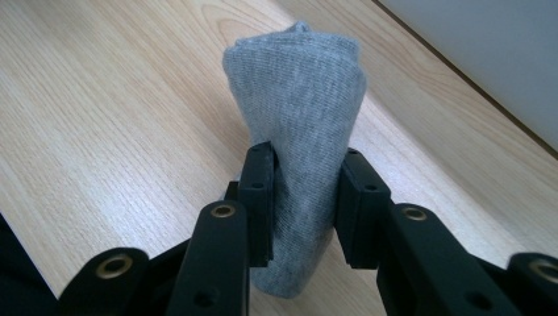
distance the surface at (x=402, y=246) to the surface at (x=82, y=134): 14.5 centimeters
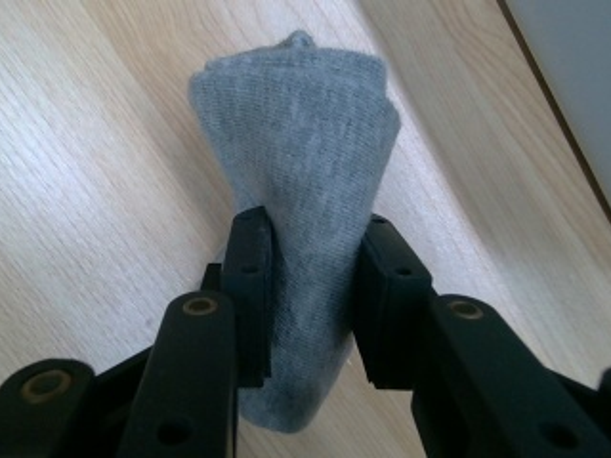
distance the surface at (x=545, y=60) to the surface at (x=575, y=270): 7.0 centimeters
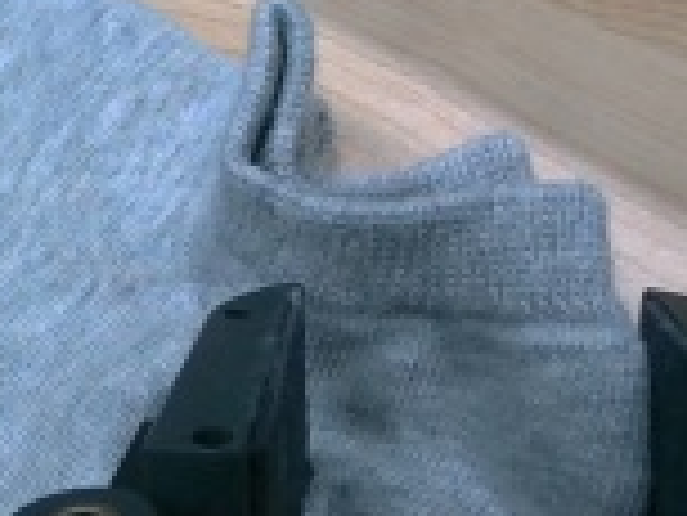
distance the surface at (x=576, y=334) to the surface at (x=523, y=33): 7.2 centimeters
